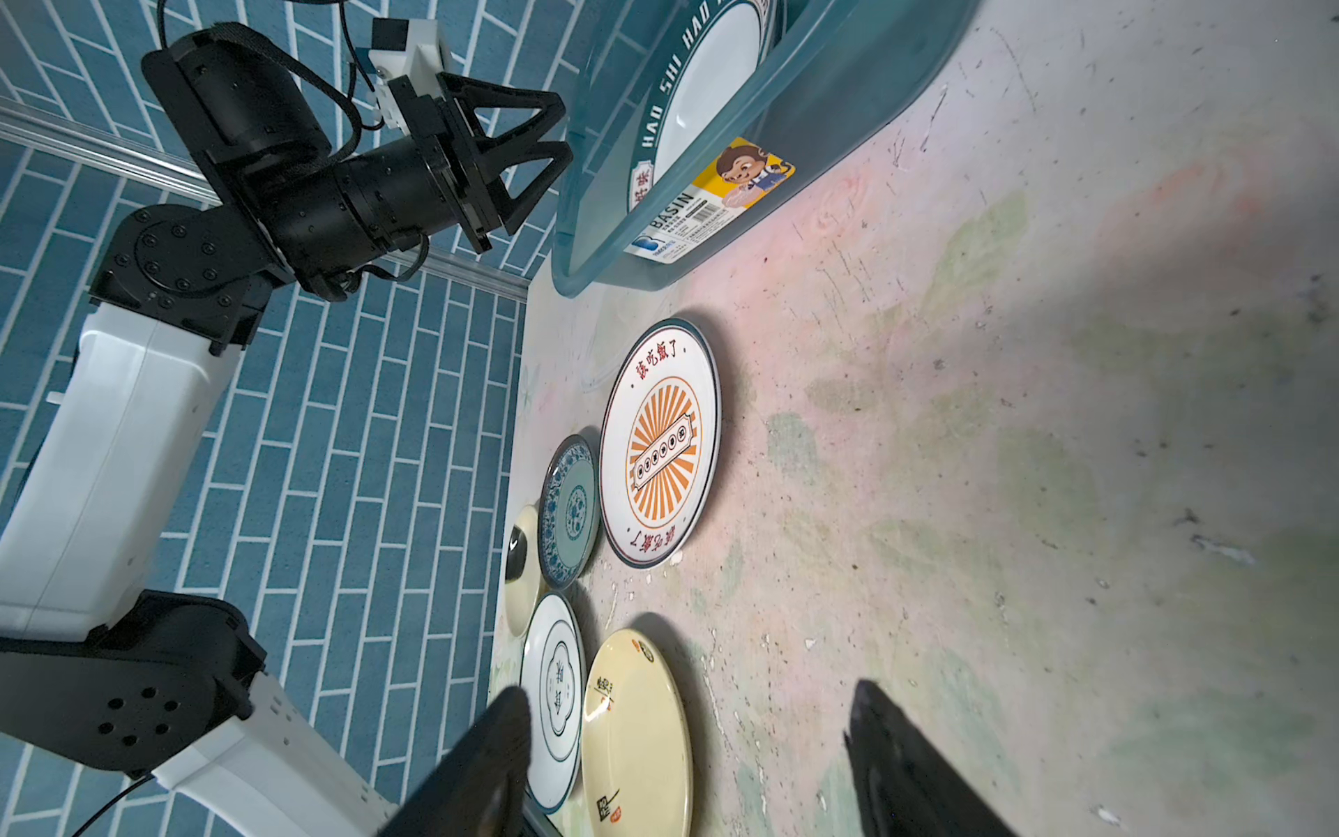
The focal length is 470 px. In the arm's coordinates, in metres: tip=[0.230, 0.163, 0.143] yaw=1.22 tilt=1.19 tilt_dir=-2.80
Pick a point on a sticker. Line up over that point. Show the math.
Sticker: at (707, 208)
Going straight down, the gripper lands at: (1008, 665)
Offset right in the picture: about -0.097 m
Offset up in the picture: about 0.235 m
Picture right, in the arm's axes = (cos(yaw), sin(yaw)) = (cos(1.22), sin(1.22)) = (0.344, 0.939)
Picture up, in the arm's axes = (-sin(yaw), cos(yaw)) = (-0.939, 0.344)
Move = offset right * picture right + offset up * picture up = -0.097 * (0.344, 0.939) + 0.235 * (-0.939, 0.344) = (-0.254, -0.010) m
Target = tip + move = (0.230, 0.163) + (-0.254, -0.010) = (-0.024, 0.153) m
Distance to move = sqrt((-0.254)^2 + (-0.010)^2) = 0.254 m
Already lined up (within 0.02 m)? 0.254 >= 0.02, so no
